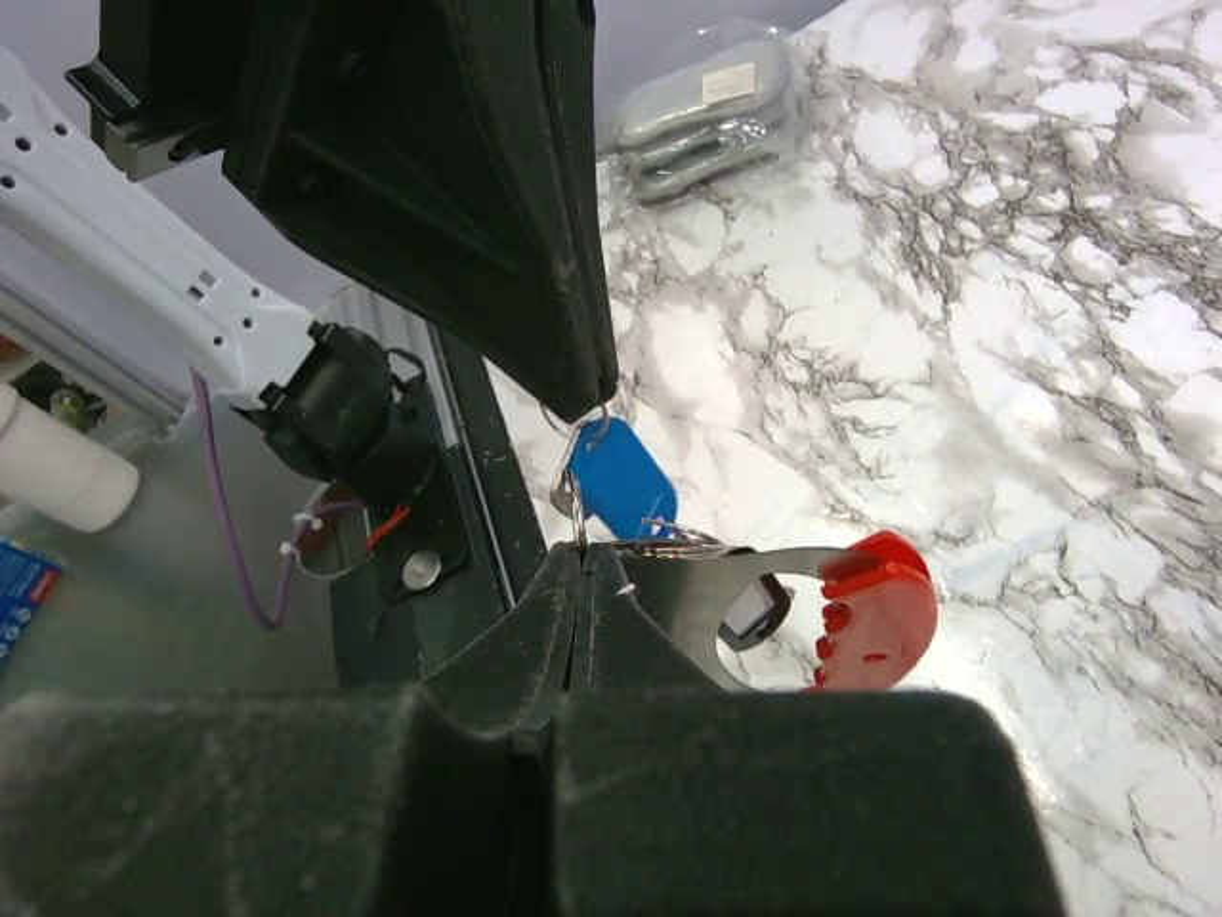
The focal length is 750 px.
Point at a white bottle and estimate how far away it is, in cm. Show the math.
Location: (58, 472)
Edge pixels: (27, 503), (73, 430)
Apparent span = √((73 − 27)² + (503 − 430)²) = 86 px
Actual span ≈ 7.2 cm
Depth = focal length × actual span ÷ apparent span = 750 × 7.2 ÷ 86 = 62.8 cm
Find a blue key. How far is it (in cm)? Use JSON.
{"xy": [625, 488], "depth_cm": 18.1}
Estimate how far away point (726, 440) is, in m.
0.470
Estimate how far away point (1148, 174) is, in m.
0.447
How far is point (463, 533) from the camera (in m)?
0.510
